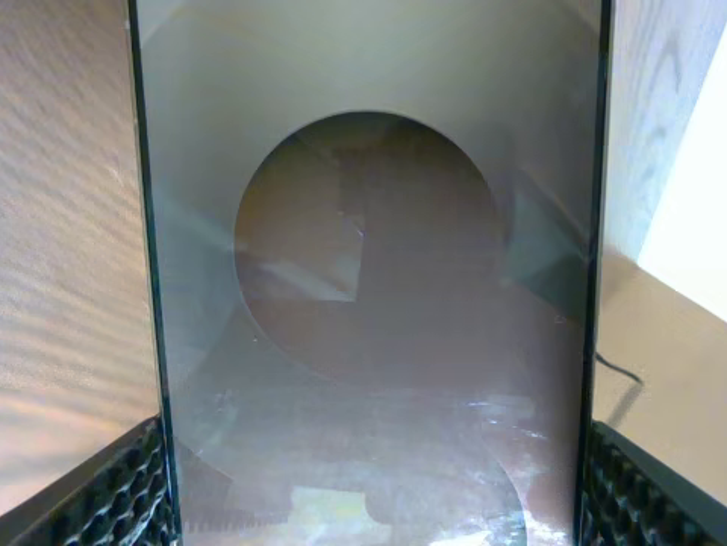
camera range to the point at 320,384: 3 in
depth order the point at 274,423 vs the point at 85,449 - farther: the point at 85,449
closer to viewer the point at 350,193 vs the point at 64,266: the point at 350,193
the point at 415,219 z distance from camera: 3 in
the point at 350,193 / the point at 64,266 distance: 5 in
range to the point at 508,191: 3 in
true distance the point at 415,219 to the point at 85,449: 8 in
